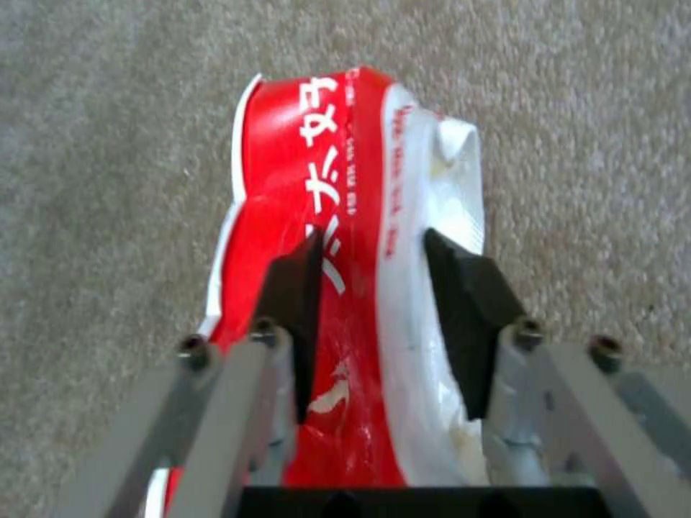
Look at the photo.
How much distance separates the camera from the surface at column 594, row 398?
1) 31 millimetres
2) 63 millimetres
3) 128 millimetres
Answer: 2
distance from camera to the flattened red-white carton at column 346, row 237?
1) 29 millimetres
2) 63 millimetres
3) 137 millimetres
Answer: 3
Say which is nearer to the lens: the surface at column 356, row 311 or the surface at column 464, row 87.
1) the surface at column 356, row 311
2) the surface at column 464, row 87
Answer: 1
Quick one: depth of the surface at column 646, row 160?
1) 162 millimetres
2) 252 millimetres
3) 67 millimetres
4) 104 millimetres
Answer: 1
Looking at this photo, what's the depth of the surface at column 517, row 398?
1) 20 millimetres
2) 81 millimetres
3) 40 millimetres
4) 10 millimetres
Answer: 2
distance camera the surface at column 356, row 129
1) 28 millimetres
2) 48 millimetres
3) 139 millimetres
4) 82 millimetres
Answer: 3
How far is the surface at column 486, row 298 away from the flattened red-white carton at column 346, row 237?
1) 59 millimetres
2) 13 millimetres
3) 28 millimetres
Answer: 1
